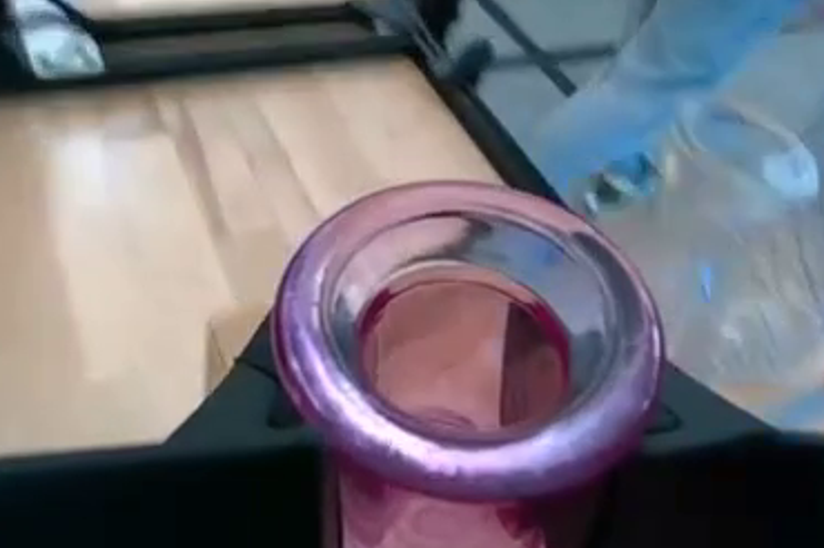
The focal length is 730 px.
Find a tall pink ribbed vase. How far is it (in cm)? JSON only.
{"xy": [471, 326], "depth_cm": 8.7}
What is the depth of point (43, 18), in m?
0.574
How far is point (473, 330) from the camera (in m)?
0.087
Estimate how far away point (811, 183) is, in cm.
17.7
